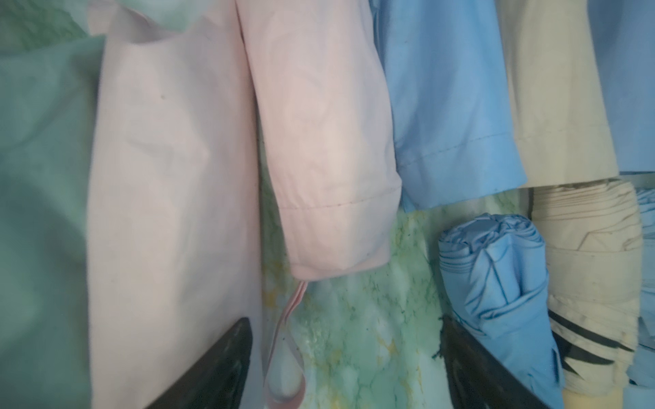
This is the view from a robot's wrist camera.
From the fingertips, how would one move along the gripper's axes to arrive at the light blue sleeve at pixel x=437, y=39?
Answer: 50 millimeters to the right; 105 millimeters up; 77 millimeters forward.
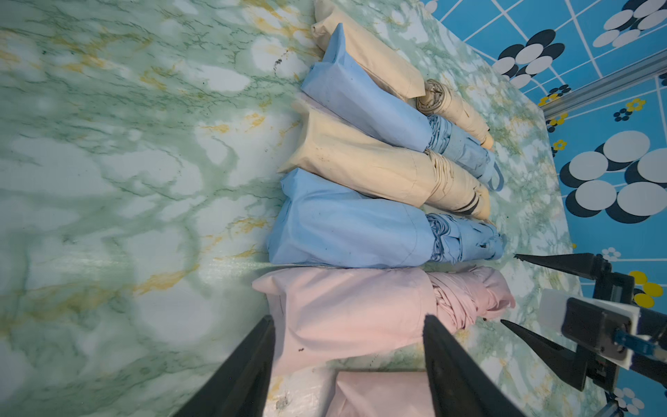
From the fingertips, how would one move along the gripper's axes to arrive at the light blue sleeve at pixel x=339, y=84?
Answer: 4 millimeters to the left; 77 millimeters up; 185 millimeters forward.
